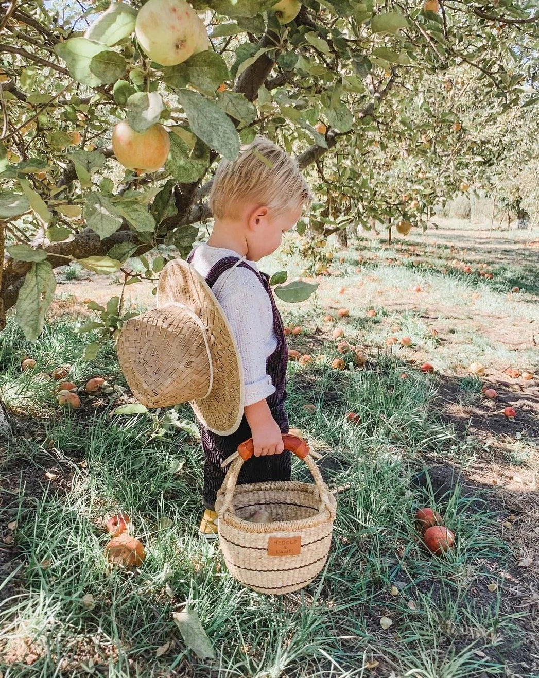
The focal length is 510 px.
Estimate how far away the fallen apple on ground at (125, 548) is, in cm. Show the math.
Endpoints: (104, 551), (144, 551)
Physical size ≈ 11.9 cm
Size in the image = 144 - 104 = 40 px
Distance = focal length · physical size / size in the image = 510 · 11.9 / 40 = 151.7 cm
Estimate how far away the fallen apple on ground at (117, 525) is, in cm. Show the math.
Endpoints: (105, 525), (128, 525)
Physical size ≈ 7.5 cm
Size in the image = 128 - 105 = 23 px
Distance = focal length · physical size / size in the image = 510 · 7.5 / 23 = 166.3 cm
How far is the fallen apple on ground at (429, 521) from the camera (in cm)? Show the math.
Endpoints: (416, 524), (438, 513)
Physical size ≈ 9.1 cm
Size in the image = √((438 - 416)² + (524 - 513)²) = 25 px
Distance = focal length · physical size / size in the image = 510 · 9.1 / 25 = 185.6 cm
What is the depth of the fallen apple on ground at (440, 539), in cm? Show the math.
Endpoints: (423, 540), (455, 540)
Physical size ≈ 11.0 cm
Size in the image = 455 - 423 = 32 px
Distance = focal length · physical size / size in the image = 510 · 11.0 / 32 = 175.3 cm
